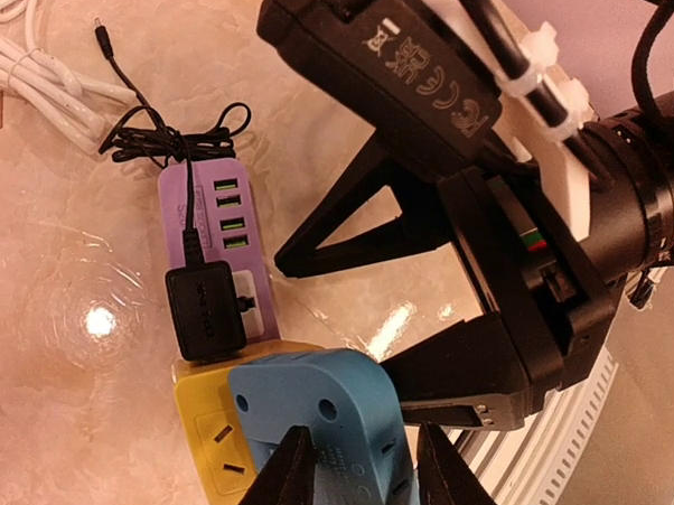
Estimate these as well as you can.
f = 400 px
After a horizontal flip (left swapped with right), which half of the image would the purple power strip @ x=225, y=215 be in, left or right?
right
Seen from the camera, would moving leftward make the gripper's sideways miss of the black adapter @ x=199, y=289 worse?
no
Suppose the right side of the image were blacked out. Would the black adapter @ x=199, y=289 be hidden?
no
